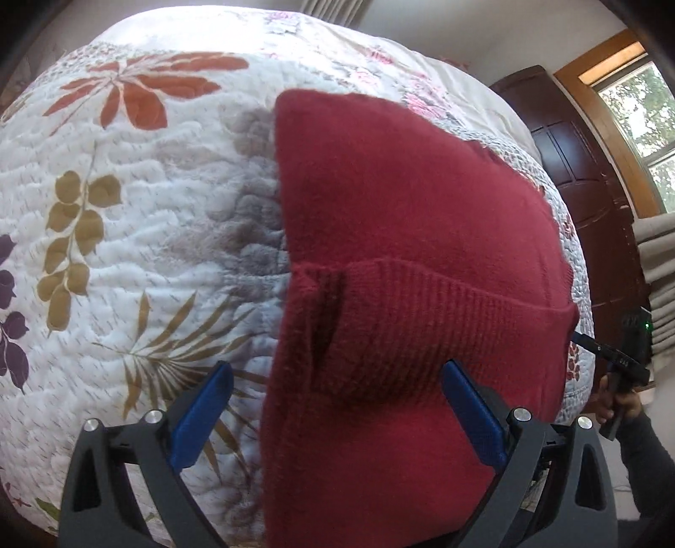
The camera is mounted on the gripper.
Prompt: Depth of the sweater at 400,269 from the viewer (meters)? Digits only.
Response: 0.121

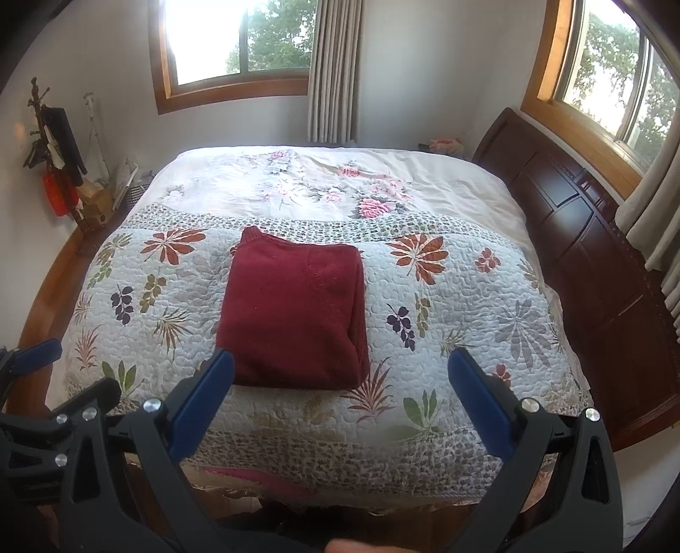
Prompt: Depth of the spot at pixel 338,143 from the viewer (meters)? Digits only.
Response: 1.794

